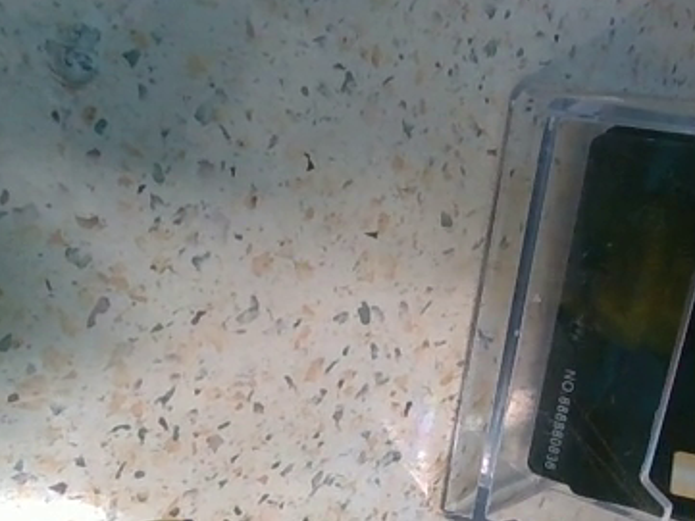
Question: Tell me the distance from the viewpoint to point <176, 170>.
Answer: 11.4 cm.

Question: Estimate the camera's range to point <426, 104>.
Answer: 14.3 cm.

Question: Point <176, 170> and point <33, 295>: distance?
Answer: 2.8 cm.

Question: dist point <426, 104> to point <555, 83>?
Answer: 3.9 cm.

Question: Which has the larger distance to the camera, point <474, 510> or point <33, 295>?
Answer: Point <474, 510>.

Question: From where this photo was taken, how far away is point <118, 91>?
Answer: 10.5 cm.

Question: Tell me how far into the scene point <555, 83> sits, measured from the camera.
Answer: 16.5 cm.

